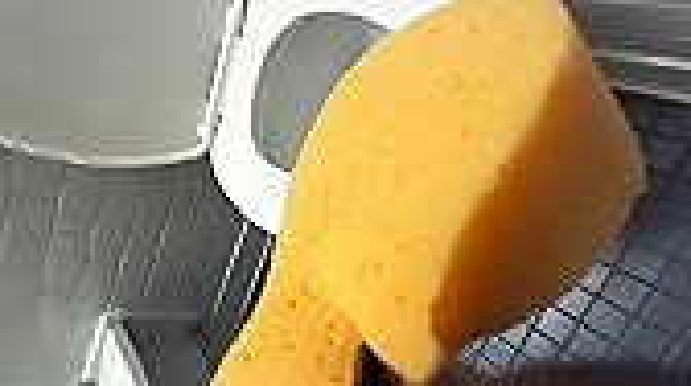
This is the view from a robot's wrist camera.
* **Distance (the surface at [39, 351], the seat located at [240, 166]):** 76.3 cm
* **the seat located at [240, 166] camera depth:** 54.0 cm
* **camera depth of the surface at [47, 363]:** 87.0 cm
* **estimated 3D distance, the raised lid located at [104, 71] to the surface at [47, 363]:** 78.7 cm
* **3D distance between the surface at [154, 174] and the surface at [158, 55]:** 40.0 cm
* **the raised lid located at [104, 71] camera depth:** 50.6 cm
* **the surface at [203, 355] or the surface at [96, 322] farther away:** the surface at [203, 355]
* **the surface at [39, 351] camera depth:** 84.7 cm
